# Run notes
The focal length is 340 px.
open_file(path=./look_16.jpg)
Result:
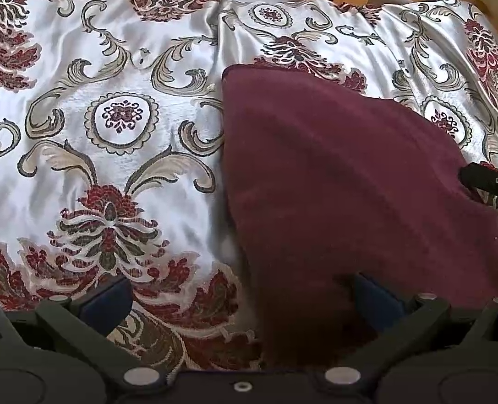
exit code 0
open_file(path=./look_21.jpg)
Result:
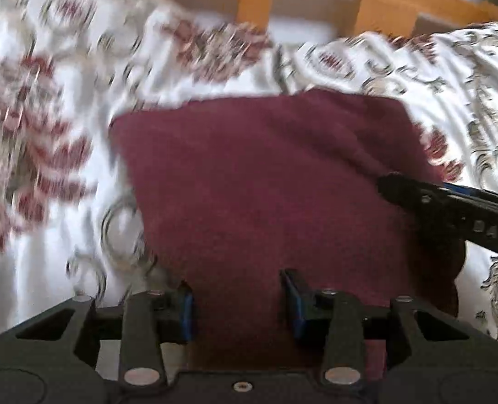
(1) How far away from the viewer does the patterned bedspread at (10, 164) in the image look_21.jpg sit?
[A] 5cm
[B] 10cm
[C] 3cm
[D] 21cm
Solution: D
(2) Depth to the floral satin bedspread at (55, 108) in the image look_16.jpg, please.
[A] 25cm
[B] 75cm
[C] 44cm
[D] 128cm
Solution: A
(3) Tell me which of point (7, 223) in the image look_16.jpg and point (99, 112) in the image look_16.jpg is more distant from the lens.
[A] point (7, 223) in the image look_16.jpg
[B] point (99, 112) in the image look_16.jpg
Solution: B
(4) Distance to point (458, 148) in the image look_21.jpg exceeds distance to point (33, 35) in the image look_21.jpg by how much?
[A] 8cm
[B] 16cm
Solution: A
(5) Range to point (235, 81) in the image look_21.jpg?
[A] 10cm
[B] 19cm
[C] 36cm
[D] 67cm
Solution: C
